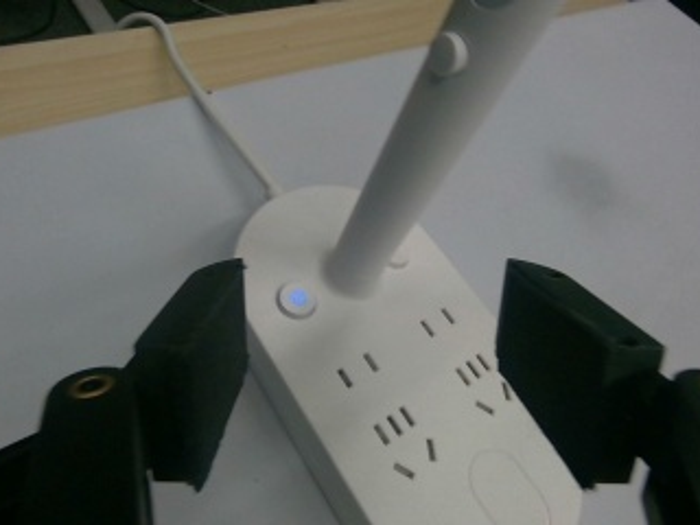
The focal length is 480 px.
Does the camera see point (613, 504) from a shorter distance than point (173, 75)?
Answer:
Yes
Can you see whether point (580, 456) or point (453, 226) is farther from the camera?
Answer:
point (453, 226)
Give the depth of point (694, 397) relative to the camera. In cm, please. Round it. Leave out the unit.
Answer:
6
